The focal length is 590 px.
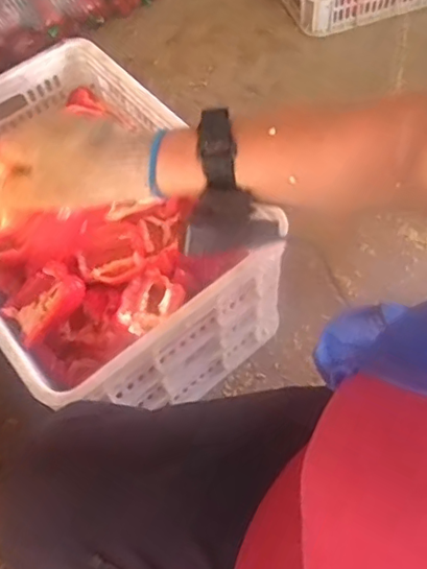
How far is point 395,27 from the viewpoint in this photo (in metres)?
1.191

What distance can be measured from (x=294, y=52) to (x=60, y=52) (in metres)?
0.499

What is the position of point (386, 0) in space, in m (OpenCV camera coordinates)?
(0.405, -0.657, 1.283)

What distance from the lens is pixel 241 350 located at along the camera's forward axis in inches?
35.27

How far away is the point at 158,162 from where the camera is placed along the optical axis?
42.1cm

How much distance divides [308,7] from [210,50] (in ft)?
0.800

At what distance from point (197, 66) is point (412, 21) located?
485mm

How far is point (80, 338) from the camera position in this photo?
75.4 cm

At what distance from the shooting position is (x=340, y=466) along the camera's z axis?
0.256 meters

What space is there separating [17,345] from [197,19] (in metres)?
0.960

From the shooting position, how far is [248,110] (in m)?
1.216

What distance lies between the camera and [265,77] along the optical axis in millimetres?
1170

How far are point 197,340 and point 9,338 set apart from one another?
0.793 ft

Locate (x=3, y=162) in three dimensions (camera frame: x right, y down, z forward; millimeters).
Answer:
(-374, -217, 1023)

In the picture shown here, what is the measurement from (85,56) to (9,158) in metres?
0.239

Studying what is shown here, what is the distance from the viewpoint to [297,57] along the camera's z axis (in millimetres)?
1157

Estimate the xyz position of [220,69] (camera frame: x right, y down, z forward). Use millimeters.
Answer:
(17, -491, 1290)

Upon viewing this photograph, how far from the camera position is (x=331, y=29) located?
1.300 m

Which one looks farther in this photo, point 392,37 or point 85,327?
point 392,37
